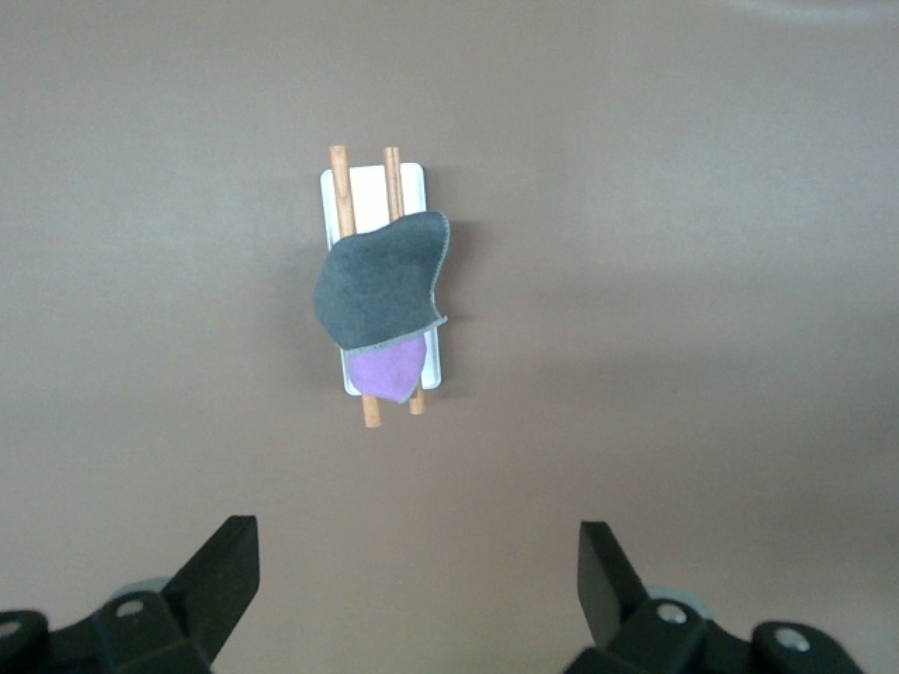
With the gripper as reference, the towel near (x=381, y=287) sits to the left.
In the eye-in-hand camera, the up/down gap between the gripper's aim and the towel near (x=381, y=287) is three inches up.
